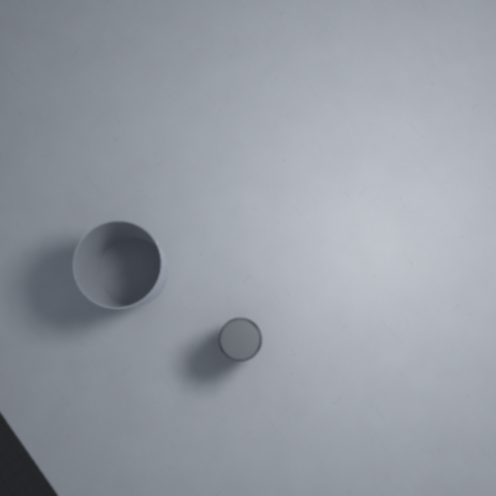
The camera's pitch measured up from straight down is 7 degrees.
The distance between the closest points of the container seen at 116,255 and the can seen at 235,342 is 4.6 inches.
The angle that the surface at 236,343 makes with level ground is 0 degrees.
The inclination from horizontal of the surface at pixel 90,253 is 87 degrees.
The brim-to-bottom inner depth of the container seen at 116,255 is 5.1 inches.
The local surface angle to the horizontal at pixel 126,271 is 0 degrees.
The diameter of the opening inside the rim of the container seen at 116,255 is 5.1 inches.
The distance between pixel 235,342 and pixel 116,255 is 10.9 inches.
